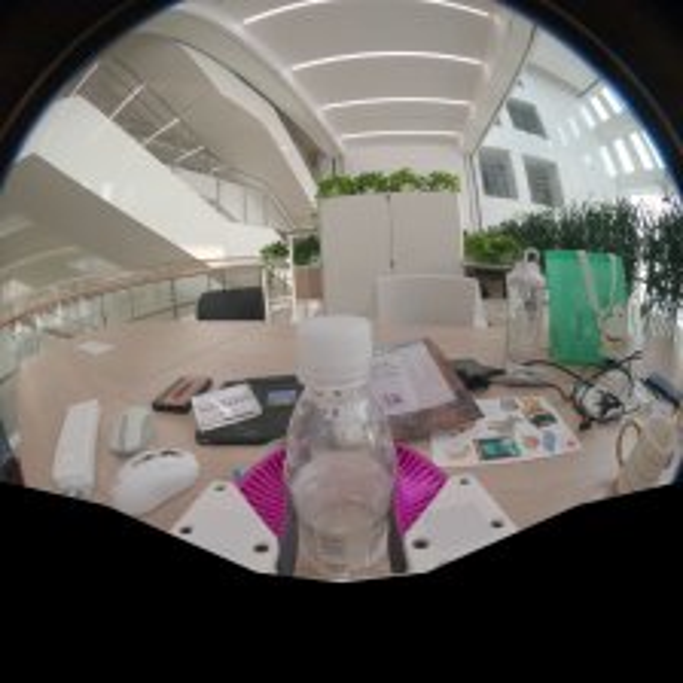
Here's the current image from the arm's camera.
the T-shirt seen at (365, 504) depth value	No T-shirt visible.
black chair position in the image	(233, 303)
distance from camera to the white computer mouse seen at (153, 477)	0.6 ft.
